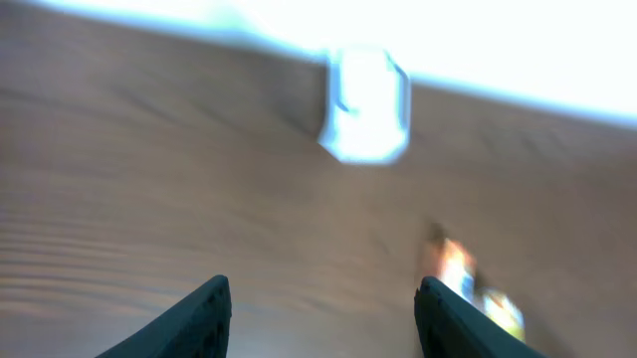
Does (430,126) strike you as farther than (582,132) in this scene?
No

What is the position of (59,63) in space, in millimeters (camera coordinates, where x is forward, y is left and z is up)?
(362, 297, 132)

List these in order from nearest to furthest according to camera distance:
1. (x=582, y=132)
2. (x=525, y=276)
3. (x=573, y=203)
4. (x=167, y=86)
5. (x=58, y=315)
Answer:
1. (x=58, y=315)
2. (x=167, y=86)
3. (x=525, y=276)
4. (x=573, y=203)
5. (x=582, y=132)

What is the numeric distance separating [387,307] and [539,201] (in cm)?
33.2

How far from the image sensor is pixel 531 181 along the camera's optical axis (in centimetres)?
53.9

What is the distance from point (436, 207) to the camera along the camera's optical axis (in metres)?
0.465

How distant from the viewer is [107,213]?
1.109 ft

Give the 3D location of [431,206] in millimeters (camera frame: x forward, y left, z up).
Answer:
(463, -158, -38)

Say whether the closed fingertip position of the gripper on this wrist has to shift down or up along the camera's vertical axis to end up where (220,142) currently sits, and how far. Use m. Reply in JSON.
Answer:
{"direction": "up", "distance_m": 0.079}

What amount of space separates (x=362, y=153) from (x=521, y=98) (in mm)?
356

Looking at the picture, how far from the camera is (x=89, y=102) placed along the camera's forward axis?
36.1 cm

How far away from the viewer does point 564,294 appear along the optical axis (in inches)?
19.49

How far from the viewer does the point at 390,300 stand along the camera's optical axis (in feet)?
1.336

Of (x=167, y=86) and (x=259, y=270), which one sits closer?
(x=259, y=270)

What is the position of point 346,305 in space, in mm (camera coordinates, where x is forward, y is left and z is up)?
(389, -31, -152)

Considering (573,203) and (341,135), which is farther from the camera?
(573,203)

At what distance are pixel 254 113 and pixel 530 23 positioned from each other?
38.3cm

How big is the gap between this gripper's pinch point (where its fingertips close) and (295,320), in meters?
0.301

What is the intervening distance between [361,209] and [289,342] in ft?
0.598

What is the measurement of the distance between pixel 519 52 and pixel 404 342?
445mm

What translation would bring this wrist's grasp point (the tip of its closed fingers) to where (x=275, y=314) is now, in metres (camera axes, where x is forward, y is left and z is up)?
(0.266, 0.051, -0.118)

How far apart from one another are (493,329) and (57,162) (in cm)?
41.7

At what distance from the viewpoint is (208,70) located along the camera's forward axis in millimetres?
415

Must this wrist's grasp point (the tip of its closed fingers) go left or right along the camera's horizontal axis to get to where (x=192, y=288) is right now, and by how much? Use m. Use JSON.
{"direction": "left", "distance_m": 0.136}

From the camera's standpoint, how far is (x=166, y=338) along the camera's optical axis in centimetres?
6.2

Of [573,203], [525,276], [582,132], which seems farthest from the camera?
[582,132]

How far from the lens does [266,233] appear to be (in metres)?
0.383
